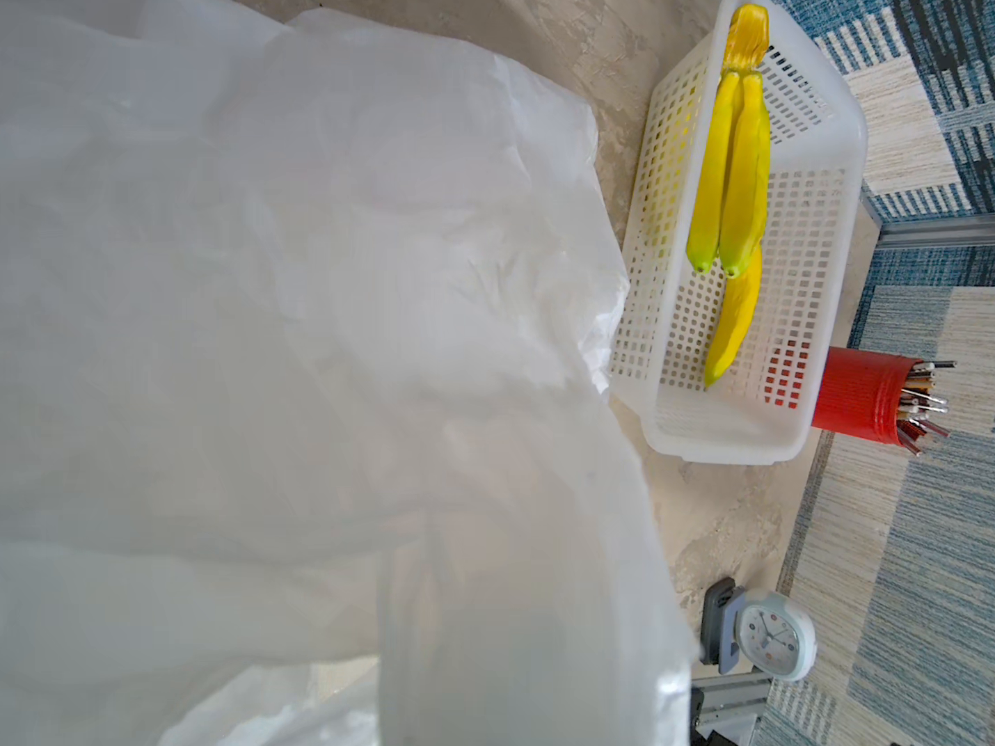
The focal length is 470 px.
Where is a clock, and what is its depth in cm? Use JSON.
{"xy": [753, 623], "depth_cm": 67.9}
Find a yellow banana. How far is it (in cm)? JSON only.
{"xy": [703, 241], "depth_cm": 39.6}
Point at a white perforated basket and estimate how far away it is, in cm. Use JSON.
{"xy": [823, 154], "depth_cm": 53.1}
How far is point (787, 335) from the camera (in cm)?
55.0
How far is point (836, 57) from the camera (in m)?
0.576
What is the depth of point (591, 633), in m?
0.270
